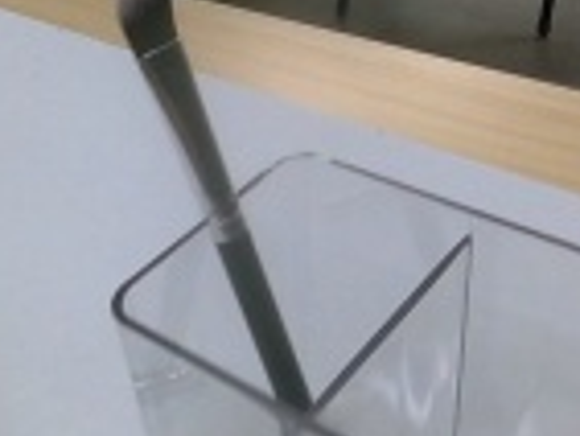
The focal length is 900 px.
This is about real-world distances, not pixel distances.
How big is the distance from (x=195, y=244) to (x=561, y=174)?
9.69 inches

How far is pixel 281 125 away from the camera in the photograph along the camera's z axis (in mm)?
388

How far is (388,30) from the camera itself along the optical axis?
1882 mm

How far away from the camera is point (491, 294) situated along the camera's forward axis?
183mm

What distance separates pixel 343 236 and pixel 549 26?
1754mm

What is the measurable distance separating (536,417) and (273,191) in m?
0.073

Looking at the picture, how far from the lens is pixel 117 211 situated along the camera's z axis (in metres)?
0.348

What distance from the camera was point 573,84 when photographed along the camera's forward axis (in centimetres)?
165.2

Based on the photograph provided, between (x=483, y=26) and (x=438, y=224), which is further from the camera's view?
(x=483, y=26)

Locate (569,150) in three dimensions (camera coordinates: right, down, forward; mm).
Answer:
(119, -29, 397)

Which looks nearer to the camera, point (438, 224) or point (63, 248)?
point (438, 224)

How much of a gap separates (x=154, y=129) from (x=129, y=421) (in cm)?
16.2

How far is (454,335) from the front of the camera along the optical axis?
0.188 meters

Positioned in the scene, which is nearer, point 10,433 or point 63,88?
point 10,433

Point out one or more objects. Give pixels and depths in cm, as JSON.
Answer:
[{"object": "standing brush", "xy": [220, 203], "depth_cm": 17.2}]

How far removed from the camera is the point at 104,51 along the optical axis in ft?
1.486

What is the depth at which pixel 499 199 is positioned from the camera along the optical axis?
1.107 feet

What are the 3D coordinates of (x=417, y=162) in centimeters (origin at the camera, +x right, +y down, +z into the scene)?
(4.9, -2.2, 35.9)
